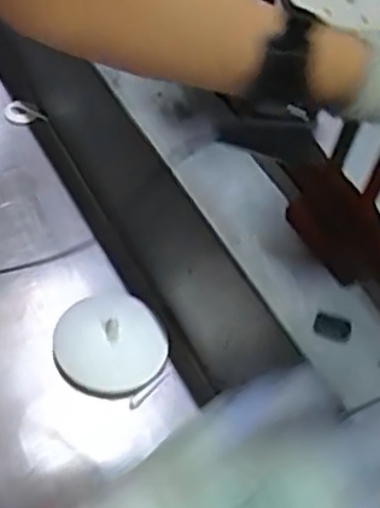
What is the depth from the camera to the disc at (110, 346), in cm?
75.0
